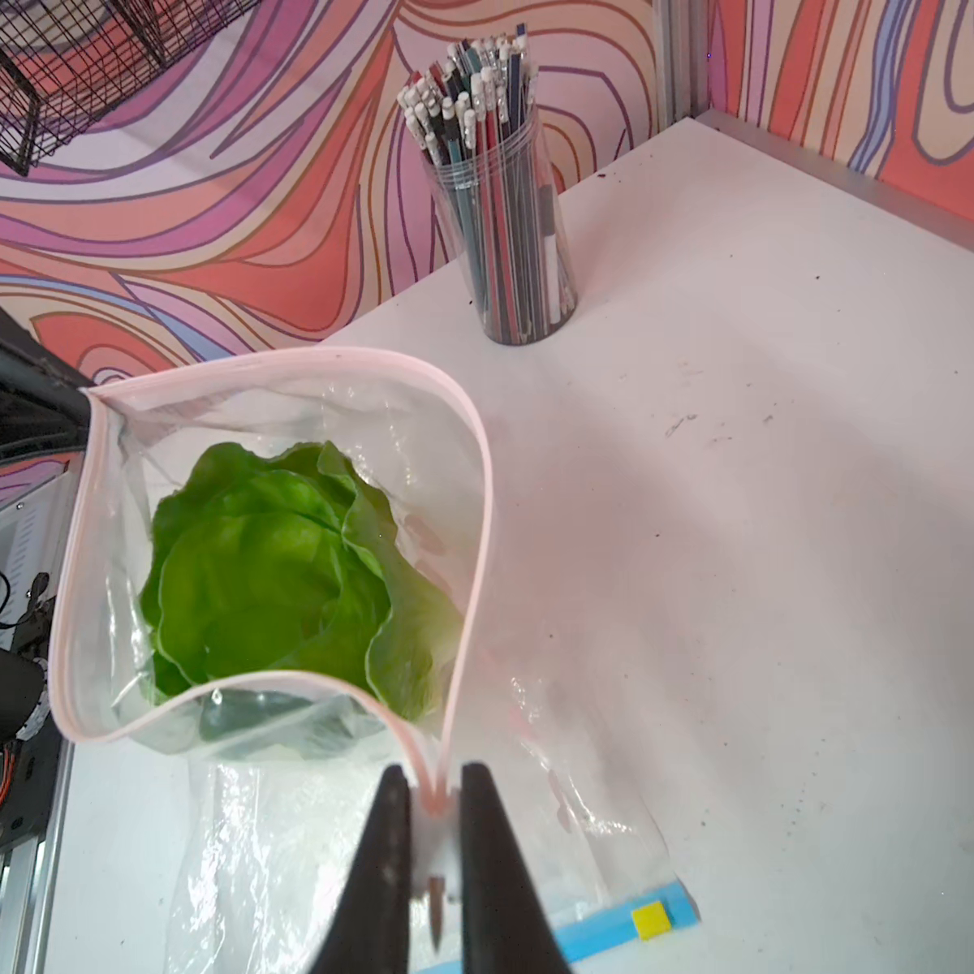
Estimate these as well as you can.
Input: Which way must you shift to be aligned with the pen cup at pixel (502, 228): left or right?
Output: Pretty sure it's right.
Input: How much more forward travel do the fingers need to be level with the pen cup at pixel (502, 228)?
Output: Around 0.366 meters to go.
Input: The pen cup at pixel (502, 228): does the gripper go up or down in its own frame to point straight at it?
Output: Move up.
